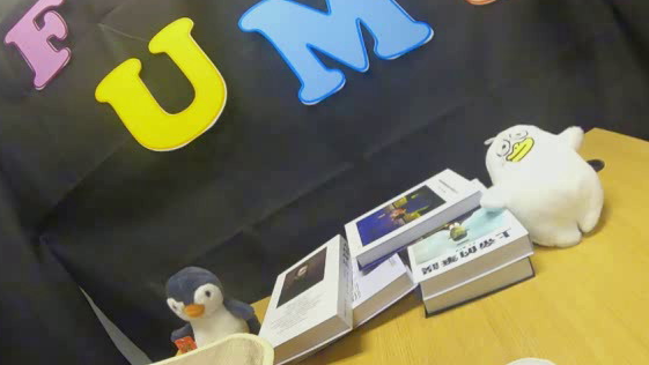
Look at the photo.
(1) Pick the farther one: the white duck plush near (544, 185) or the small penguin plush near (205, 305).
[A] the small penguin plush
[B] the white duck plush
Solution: [A]
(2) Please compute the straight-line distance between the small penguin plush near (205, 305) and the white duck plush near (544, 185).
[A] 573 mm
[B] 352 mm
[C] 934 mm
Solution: [A]
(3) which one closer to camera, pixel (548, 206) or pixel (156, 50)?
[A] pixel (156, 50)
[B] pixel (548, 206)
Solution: [B]
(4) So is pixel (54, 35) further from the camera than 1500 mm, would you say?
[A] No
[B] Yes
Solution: [A]
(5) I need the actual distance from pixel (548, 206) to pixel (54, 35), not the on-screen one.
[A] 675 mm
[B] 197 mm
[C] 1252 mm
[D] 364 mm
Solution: [C]
